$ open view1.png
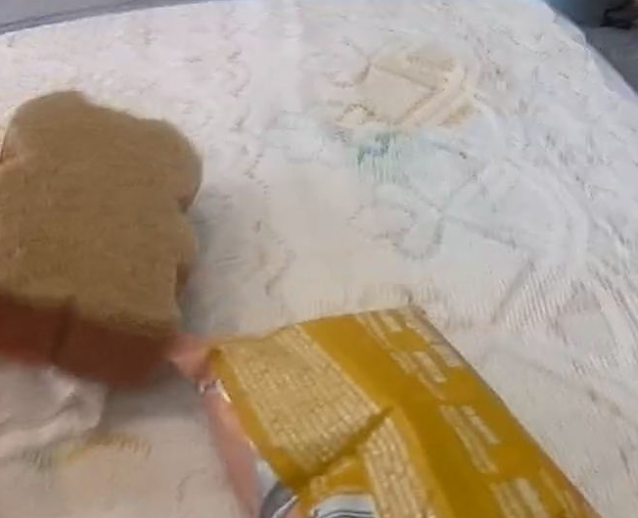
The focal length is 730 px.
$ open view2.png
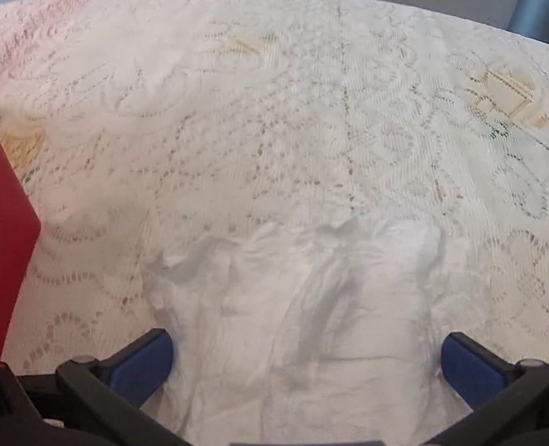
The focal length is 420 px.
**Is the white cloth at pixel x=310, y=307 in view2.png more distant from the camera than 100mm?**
yes

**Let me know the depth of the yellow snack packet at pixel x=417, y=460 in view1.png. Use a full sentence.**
The distance from the camera to the yellow snack packet at pixel x=417, y=460 in view1.png is 149mm.

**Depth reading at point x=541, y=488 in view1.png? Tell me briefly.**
The depth of point x=541, y=488 in view1.png is 143mm.

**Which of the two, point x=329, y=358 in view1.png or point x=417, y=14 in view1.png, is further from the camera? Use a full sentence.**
Seen from the camera, of point x=329, y=358 in view1.png and point x=417, y=14 in view1.png the further one is point x=417, y=14 in view1.png.

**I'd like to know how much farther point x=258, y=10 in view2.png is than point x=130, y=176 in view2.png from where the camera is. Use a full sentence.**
The depth gap between point x=130, y=176 in view2.png and the farther point x=258, y=10 in view2.png is 132mm.

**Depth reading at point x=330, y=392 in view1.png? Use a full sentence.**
The distance between the lens and point x=330, y=392 in view1.png is 187mm.

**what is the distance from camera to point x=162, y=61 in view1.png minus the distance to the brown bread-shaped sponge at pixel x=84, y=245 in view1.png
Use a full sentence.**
Subtracting the depth of the brown bread-shaped sponge at pixel x=84, y=245 in view1.png from that of point x=162, y=61 in view1.png gives 193mm.

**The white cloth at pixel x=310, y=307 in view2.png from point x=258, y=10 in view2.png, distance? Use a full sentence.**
Between the white cloth at pixel x=310, y=307 in view2.png and point x=258, y=10 in view2.png, the distance is 290mm.

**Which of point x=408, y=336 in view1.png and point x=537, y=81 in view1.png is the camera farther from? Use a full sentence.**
For point x=408, y=336 in view1.png versus point x=537, y=81 in view1.png, the deeper object is point x=537, y=81 in view1.png.

